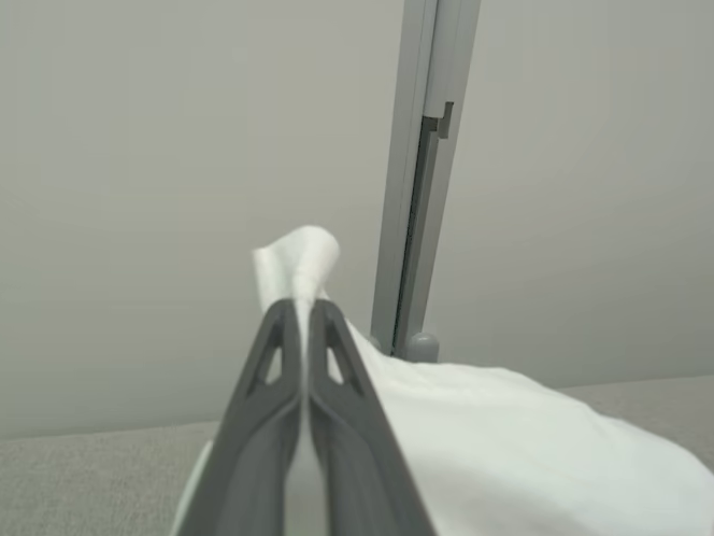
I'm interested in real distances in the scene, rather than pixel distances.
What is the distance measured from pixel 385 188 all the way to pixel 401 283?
0.374ft

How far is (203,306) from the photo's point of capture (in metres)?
0.539

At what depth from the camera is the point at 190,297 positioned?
1.744 ft

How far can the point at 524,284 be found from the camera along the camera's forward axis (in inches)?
24.00

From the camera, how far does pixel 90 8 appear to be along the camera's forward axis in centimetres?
40.2

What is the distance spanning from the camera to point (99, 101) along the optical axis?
433 mm

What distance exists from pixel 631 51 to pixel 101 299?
0.565 metres

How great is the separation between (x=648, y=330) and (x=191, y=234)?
1.840 ft

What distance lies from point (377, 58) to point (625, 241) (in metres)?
0.349

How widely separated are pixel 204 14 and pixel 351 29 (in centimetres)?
12.2

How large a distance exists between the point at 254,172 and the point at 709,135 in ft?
1.532

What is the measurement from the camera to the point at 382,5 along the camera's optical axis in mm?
448

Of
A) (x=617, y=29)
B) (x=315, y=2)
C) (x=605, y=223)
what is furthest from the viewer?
(x=605, y=223)

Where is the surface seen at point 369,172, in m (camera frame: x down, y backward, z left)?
(-0.092, -0.512, -0.012)

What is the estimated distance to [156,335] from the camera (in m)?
0.543

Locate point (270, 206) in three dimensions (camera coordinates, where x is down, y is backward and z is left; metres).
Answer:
(-0.060, -0.506, 0.084)

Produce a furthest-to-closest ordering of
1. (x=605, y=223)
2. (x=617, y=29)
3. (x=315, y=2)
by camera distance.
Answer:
(x=605, y=223) → (x=617, y=29) → (x=315, y=2)

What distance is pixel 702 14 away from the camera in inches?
19.93

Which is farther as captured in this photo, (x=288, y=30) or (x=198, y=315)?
(x=198, y=315)

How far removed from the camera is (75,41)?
409 millimetres

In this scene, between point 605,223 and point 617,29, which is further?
point 605,223

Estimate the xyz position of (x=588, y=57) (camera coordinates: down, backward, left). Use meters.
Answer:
(-0.195, -0.505, -0.214)

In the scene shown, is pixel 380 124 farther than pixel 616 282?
No
